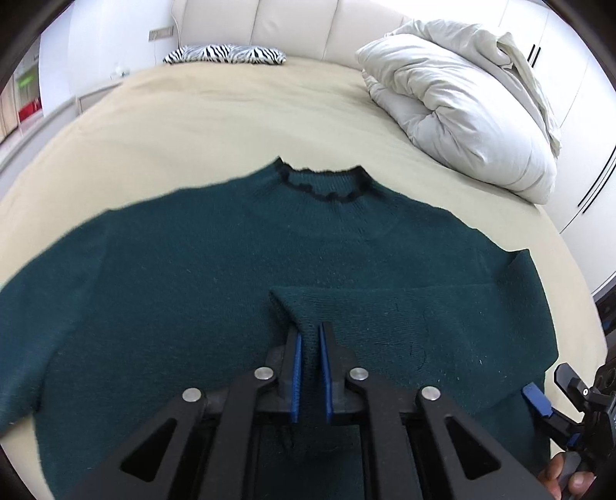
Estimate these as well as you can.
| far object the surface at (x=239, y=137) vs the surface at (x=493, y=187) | surface at (x=493, y=187) |
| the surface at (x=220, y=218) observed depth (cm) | 15.8 |
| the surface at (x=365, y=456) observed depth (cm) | 4.7 |
